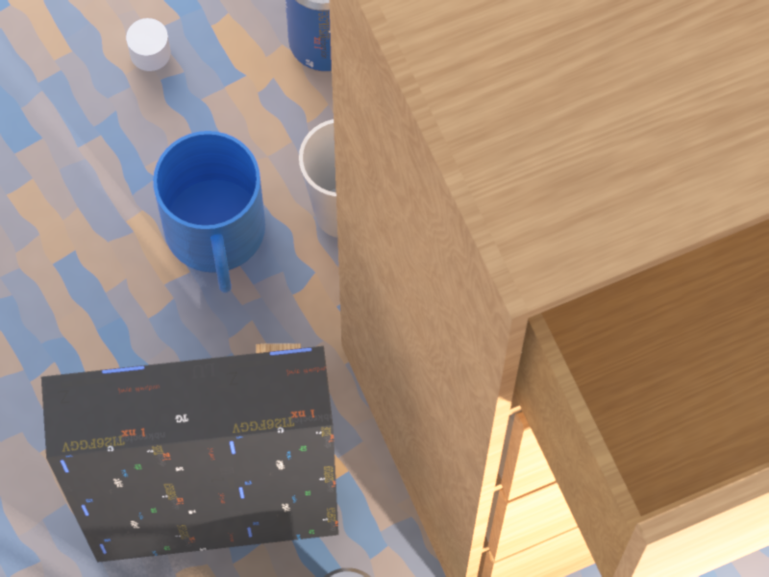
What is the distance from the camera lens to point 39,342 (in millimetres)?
1824

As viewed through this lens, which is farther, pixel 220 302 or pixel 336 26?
pixel 220 302

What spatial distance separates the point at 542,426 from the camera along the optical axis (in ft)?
4.044

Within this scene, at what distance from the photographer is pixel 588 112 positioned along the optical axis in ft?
3.797

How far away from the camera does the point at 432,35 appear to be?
1.173 meters

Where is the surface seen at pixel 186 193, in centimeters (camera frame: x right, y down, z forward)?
(-17.0, -8.1, 186.9)

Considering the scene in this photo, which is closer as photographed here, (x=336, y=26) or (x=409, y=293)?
(x=336, y=26)

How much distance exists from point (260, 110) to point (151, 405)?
18.71 inches

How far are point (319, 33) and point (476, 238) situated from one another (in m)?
0.745

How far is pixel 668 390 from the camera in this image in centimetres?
127.4

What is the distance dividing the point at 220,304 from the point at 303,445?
0.339 metres

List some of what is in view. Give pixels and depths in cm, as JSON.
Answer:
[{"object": "box", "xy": [195, 452], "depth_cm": 150.8}, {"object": "mug", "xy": [210, 196], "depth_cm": 186.8}]

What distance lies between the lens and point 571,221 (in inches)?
44.69

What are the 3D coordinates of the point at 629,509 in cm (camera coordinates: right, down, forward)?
(12.6, 11.4, 112.2)

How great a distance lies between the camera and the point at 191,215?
1.861 meters

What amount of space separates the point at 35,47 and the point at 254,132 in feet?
0.694

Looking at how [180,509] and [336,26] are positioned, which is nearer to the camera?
[336,26]

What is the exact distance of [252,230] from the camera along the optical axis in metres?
1.807
